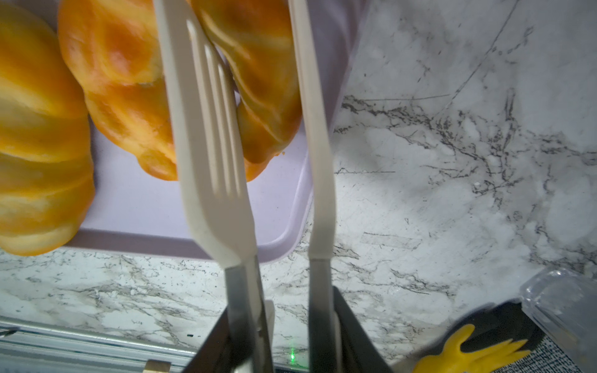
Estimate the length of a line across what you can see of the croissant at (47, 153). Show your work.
Physical span: about 12.2 cm
Opposite edges: (47, 25), (47, 251)
Span in the image = 251 - 25 = 226 px
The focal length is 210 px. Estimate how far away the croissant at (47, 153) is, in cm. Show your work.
Distance = focal length * physical span / span in the image = 210 * 12.2 / 226 = 11.3 cm
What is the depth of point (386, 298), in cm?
23.1
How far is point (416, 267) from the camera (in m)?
0.21
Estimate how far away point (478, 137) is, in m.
0.14
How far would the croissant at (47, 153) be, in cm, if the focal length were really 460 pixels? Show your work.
Distance = focal length * physical span / span in the image = 460 * 12.2 / 226 = 24.8 cm
